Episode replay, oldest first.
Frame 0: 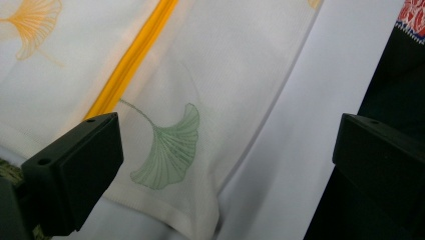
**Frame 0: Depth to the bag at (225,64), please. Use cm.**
14.3 cm.

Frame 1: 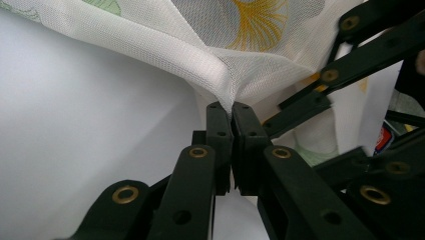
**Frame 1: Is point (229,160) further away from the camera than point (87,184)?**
No.

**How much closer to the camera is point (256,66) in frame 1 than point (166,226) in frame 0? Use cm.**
2.1 cm.

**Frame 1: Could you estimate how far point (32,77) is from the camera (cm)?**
11.5 cm.

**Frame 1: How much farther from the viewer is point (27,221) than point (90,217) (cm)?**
4.6 cm.

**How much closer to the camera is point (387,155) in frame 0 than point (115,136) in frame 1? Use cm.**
5.4 cm.

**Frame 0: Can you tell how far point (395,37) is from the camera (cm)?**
21.5 cm.

